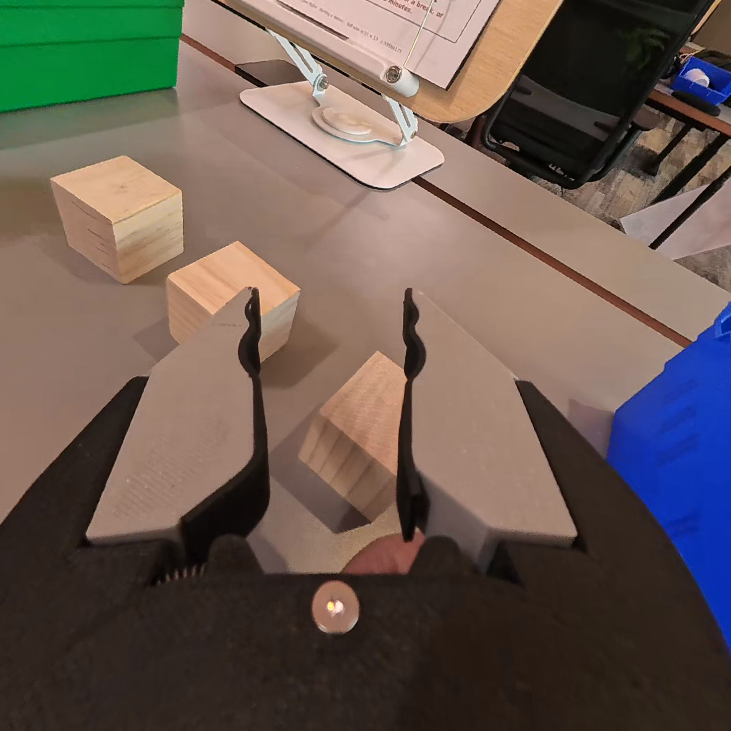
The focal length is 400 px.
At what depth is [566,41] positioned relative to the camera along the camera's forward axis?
1.385 meters

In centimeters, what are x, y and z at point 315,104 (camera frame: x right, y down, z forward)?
(-6.6, -33.2, 48.0)

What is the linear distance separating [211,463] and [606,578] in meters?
0.063

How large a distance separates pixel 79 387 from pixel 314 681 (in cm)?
21.2

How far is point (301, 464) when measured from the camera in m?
0.218

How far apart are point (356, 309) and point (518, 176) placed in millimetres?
379

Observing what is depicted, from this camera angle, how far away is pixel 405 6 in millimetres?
291

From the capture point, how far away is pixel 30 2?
259 millimetres

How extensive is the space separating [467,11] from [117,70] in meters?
0.322

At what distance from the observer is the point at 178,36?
0.369 metres

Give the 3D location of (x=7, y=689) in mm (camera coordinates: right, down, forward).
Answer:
(-41, 37, 46)

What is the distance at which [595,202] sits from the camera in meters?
2.620

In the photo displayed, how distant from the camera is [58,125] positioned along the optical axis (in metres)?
0.313

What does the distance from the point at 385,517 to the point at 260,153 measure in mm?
356

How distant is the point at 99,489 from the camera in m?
0.066

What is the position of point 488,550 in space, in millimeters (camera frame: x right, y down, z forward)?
(18, 28, 68)

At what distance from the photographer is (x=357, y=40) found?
30.5 cm

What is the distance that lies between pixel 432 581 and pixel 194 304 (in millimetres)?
180
